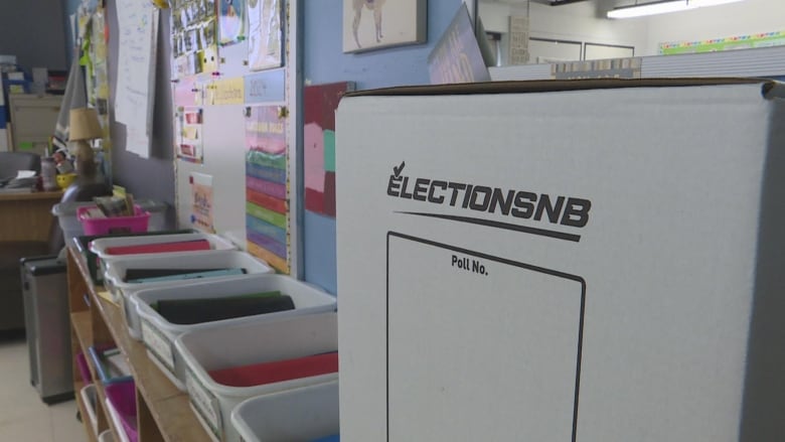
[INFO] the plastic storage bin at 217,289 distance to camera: 1.87 meters
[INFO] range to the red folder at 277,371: 1.52 meters
